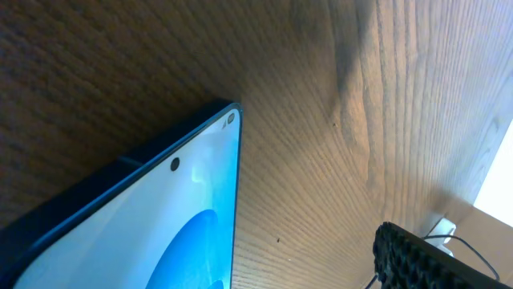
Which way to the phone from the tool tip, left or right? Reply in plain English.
Left for the phone.
